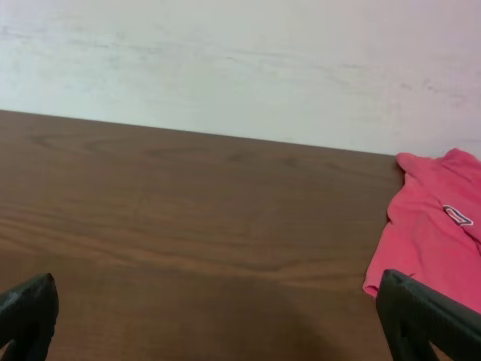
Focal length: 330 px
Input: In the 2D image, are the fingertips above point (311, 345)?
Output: yes
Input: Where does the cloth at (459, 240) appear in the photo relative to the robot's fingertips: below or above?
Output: above
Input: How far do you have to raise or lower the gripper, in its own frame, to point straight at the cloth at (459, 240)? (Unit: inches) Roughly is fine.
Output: 7 inches down
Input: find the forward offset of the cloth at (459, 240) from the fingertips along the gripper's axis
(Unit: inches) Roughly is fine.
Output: ~11 inches
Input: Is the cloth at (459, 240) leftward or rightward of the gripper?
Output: right
